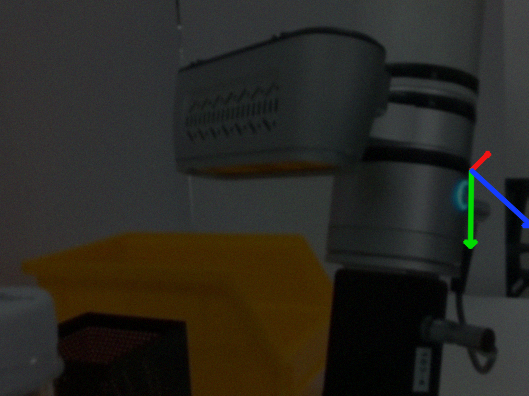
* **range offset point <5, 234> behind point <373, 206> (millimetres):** 364
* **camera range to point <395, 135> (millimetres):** 269
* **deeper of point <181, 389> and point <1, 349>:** point <181, 389>
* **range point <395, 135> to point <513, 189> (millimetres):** 1649
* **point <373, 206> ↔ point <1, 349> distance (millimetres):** 160
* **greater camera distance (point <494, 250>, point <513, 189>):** point <513, 189>
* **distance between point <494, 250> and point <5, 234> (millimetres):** 570
